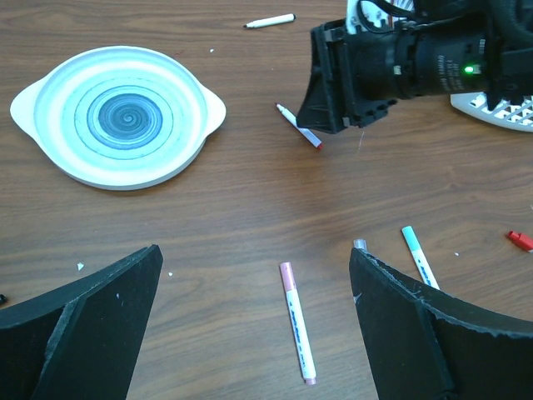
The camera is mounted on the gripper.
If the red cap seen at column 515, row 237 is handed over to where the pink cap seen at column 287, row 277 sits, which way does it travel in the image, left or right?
left

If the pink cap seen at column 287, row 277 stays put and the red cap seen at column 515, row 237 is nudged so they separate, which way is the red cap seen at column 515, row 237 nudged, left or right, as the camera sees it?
right

